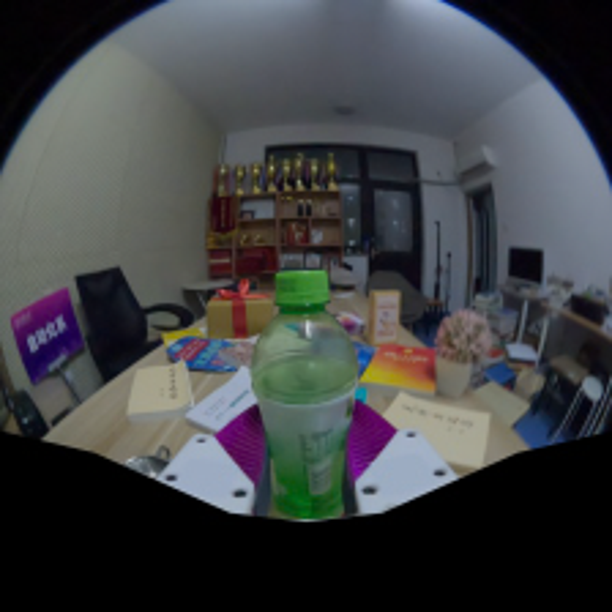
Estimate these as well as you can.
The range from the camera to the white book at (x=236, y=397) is 378 mm.
